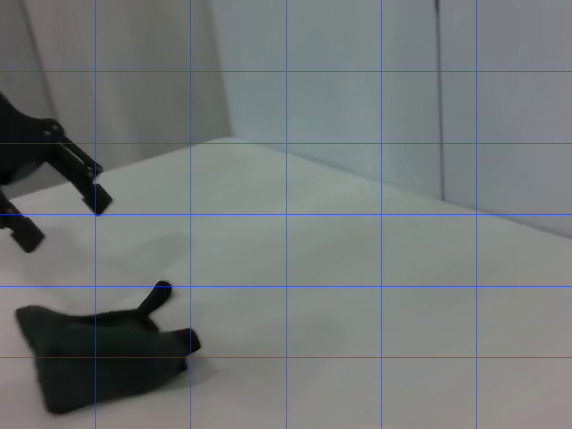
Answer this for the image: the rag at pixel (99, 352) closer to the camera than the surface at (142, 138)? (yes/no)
yes
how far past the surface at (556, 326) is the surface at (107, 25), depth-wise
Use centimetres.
Depth-wise, the surface at (107, 25) exceeds the surface at (556, 326) by 90.7 centimeters.
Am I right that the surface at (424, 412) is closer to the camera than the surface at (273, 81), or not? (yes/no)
yes
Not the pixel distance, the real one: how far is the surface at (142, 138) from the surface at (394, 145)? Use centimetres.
The distance separating the surface at (142, 138) and the surface at (394, 145) is roughly 85.0 centimeters.
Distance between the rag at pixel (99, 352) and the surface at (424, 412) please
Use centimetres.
The rag at pixel (99, 352) and the surface at (424, 412) are 19.8 centimeters apart.
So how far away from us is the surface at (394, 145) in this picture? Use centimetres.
The distance between the lens and the surface at (394, 145) is 69.1 centimeters.
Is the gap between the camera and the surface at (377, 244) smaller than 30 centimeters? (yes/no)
no
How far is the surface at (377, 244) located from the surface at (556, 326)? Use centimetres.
As the crow flies, the surface at (377, 244) to the surface at (556, 326) is 17.8 centimeters.
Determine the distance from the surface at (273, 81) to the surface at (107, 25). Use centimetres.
The surface at (107, 25) lies at a distance from the surface at (273, 81) of about 65.9 centimeters.
